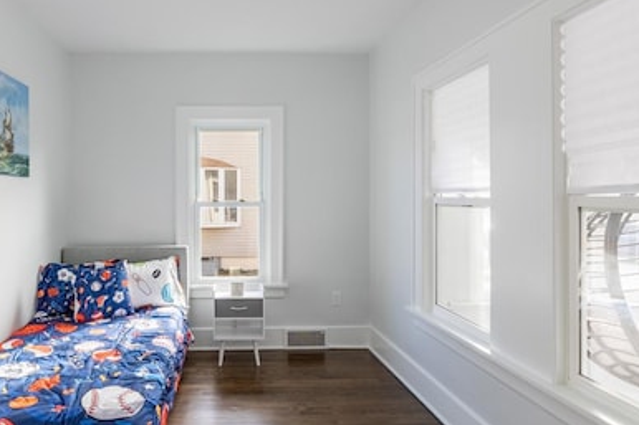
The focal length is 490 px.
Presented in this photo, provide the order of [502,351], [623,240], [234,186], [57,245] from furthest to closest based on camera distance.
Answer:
[234,186], [57,245], [502,351], [623,240]

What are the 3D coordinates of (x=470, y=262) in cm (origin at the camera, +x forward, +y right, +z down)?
(291, 81, 27)

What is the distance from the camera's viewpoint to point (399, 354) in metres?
3.65

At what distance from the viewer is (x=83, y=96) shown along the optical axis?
3830 millimetres

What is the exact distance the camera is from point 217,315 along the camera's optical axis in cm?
369

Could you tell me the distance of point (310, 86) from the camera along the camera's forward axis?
4.20m

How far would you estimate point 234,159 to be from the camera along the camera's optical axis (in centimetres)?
423

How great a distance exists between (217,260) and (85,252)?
1.13 meters

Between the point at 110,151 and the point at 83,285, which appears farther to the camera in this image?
the point at 110,151

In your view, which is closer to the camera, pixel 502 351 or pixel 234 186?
pixel 502 351

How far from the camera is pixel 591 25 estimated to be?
1930mm

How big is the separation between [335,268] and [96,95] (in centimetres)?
252

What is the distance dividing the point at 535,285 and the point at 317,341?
2.37 metres

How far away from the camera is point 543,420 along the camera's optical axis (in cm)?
216

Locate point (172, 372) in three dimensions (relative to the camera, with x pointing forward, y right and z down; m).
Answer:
(2.58, -0.81, 0.88)

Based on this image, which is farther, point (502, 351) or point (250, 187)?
point (250, 187)

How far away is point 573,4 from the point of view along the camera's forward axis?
195cm

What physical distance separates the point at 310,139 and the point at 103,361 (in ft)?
8.36

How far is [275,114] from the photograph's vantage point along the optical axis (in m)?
4.13

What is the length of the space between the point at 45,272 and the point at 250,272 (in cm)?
171

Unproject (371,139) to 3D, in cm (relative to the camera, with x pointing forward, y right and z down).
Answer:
(428, 41, -63)

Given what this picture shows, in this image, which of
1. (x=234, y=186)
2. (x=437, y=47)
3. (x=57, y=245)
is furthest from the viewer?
(x=234, y=186)

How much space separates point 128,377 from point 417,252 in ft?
6.60
